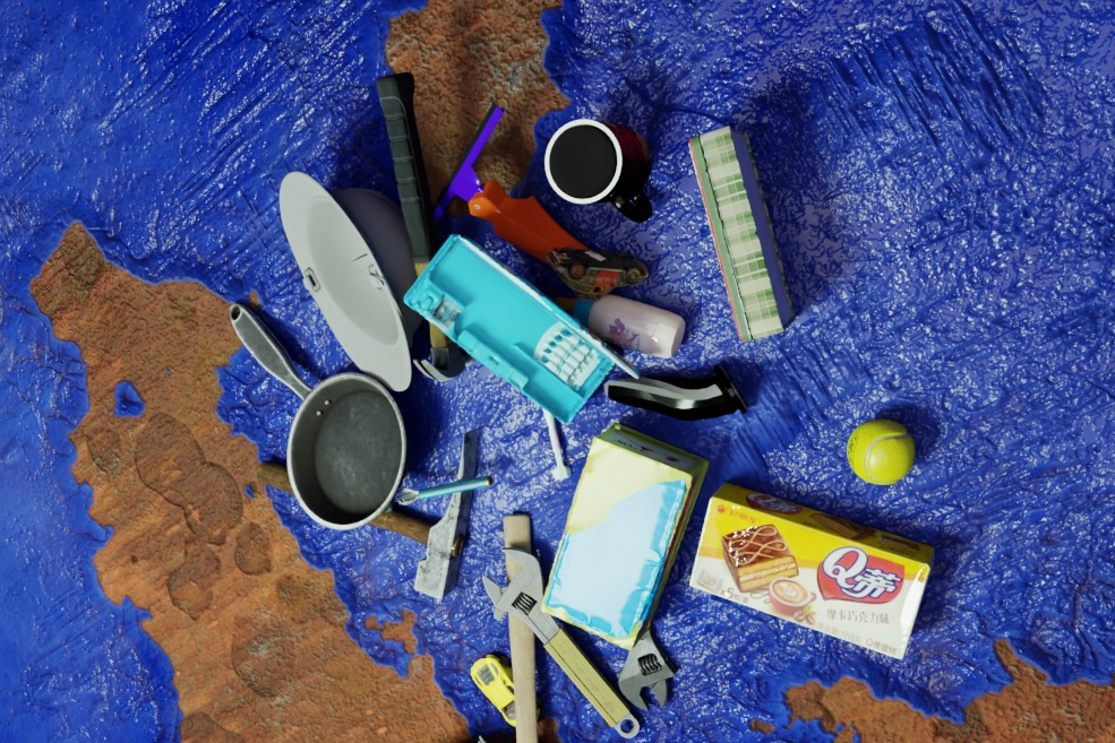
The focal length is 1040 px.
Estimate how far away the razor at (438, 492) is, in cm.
122.8
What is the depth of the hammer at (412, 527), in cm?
130.3
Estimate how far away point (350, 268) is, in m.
1.131
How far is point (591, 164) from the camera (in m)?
1.027
